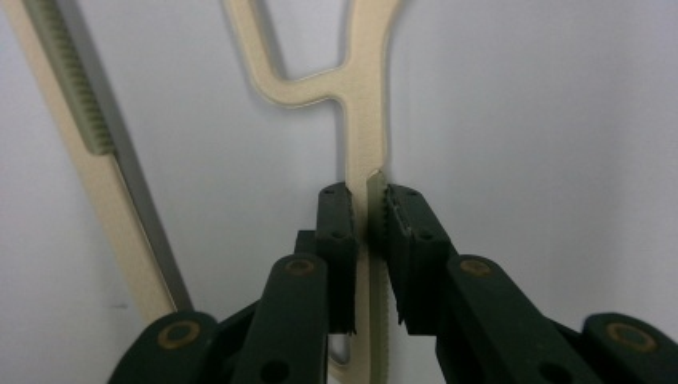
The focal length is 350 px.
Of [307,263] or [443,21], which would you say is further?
[443,21]

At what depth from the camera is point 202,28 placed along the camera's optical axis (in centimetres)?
9.9

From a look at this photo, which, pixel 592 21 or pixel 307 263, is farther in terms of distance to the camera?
pixel 592 21

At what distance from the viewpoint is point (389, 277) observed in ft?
0.313

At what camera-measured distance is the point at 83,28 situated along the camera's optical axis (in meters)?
0.086

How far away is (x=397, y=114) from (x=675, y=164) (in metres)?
0.083

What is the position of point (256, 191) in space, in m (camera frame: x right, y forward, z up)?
(-0.026, 0.109, 0.000)

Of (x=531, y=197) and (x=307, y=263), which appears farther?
(x=531, y=197)

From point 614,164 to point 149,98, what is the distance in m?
0.139

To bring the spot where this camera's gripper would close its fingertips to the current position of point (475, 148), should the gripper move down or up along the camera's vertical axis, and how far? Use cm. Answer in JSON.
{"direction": "up", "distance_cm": 1.9}

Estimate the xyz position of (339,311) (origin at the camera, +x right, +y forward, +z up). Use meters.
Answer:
(0.000, 0.074, -0.026)

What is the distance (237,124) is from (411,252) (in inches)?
2.57

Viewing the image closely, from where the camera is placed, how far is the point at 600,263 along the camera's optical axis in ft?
0.350

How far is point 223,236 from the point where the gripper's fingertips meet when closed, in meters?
0.047

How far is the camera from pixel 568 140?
100mm

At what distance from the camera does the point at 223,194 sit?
0.110m

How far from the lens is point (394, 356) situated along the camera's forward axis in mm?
104

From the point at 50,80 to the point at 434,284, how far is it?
0.341 feet

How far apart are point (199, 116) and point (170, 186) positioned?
2.4 centimetres

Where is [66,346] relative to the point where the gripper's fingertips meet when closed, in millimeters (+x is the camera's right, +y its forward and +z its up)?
(-104, 9, -48)

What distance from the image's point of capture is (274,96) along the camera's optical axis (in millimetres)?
87

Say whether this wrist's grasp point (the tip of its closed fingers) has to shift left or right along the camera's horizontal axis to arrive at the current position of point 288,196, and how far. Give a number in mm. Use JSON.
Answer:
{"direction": "left", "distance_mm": 22}

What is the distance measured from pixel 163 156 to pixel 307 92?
0.053 metres

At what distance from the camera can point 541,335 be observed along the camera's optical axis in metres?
0.051

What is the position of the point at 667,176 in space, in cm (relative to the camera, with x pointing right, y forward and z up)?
(9.6, 10.1, 0.4)
